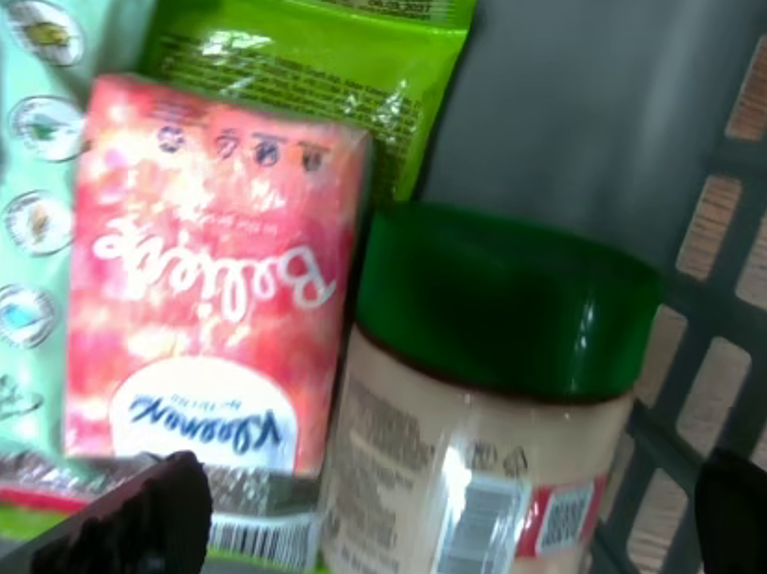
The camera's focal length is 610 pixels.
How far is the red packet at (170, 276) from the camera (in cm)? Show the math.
Actual size ≈ 5.3 cm
Edges: (73, 262), (342, 302)
Size in pixels = √((342 - 73)² + (302 - 262)²) = 272 px
Depth = focal length × actual size / size in pixels = 610 × 5.3 / 272 = 11.9 cm
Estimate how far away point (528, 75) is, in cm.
16.0
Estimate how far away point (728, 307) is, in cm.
14.0
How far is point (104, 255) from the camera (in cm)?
11.7
